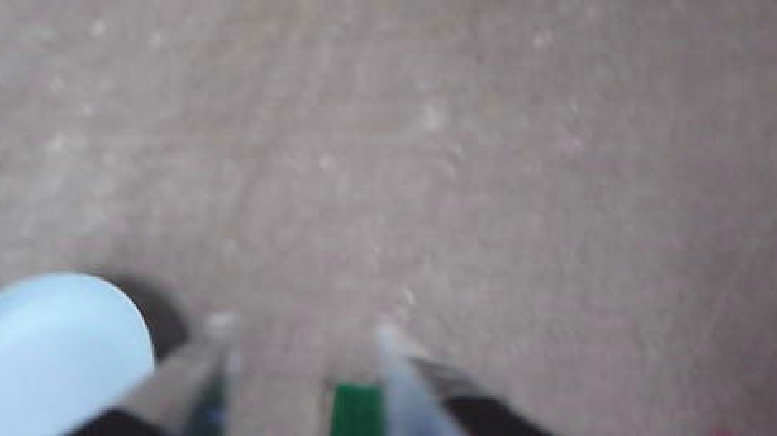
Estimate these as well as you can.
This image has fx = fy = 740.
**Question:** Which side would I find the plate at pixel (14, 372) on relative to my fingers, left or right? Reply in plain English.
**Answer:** To reach the plate at pixel (14, 372), the hand has to go left.

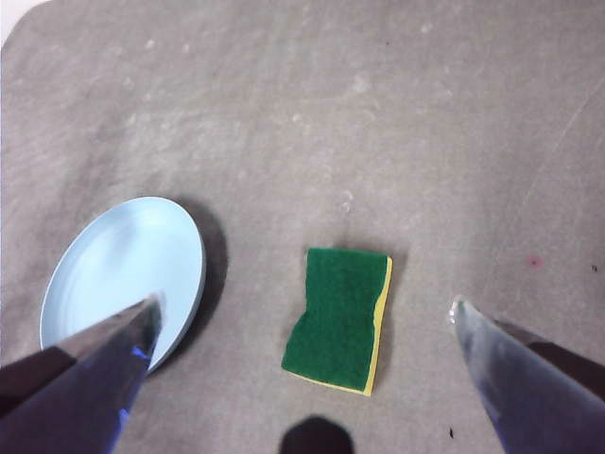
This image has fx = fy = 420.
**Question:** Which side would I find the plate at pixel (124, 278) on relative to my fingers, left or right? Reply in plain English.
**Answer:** To reach the plate at pixel (124, 278), the hand has to go left.

